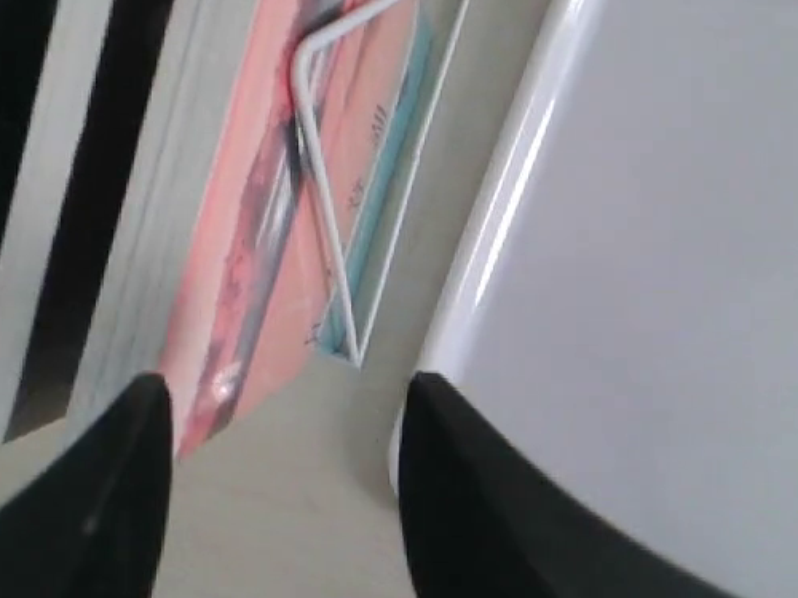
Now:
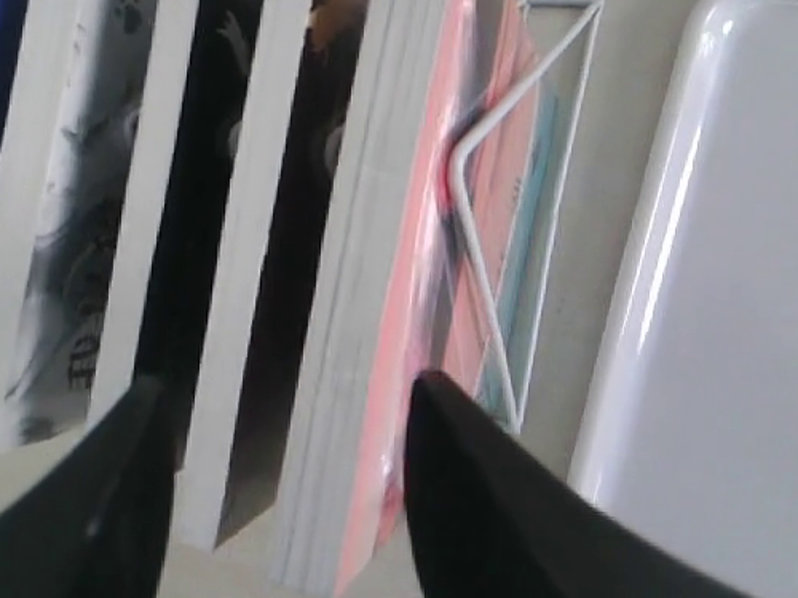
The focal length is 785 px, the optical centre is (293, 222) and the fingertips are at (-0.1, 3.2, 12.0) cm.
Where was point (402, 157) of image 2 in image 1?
[235, 37]
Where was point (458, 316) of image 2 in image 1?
[300, 235]
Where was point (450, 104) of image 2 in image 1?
out of view
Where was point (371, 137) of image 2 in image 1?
[202, 11]
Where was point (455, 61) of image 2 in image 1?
out of view
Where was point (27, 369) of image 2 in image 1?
out of view
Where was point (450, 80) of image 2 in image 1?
out of view
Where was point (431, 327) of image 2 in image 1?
[263, 236]
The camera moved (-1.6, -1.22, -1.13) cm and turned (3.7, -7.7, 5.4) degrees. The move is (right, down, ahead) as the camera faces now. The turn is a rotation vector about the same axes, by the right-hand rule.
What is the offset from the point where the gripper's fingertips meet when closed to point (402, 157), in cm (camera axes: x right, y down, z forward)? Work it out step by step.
Match in image 1: (235, 37)
Lens distortion: small
Corrected for the turn = (235, 37) rotated by (-3.7, 7.7, -5.4) degrees = (326, 91)
Parallax in x = 326 - 402 = -76 px
Pixels from centre = 326 - 293 = 33 px
Depth = (focal length * move right - pixels from centre * move ahead) / parallax = (785 * (-1.6) - 33 * (-1.13)) / (-76) = (-1256 - (-37.29)) / (-76) = -1218.71 / (-76) = 16.0 cm
Right of the camera = (x - centre x) * depth / focal length = (402 - 293) * 16.0 / 785 = 2.2 cm
Down from the camera = (y - centre y) * depth / focal length = (157 - 222) * 16.0 / 785 = -1.3 cm
From the fingertips = (right, down, depth) - fingertips = (2.2, -1.3, 16.0) - (-0.1, 3.2, 12.0) = (2.3, -4.5, 4.0) cm
Would closing now pinch that exact spot? no
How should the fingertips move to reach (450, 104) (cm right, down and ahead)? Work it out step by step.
Match in image 1: out of view, so can't triangulate
Depth: about 17.9 cm
Right of the camera = (x - centre x) * depth / focal length = (450 - 293) * 17.9 / 785 = 3.6 cm
Down from the camera = (y - centre y) * depth / focal length = (104 - 222) * 17.9 / 785 = -2.7 cm
From the fingertips = (right, down, depth) - fingertips = (3.6, -2.7, 17.9) - (-0.1, 3.2, 12.0) = (3.7, -5.9, 5.9) cm
Would closing now pinch that exact spot? no
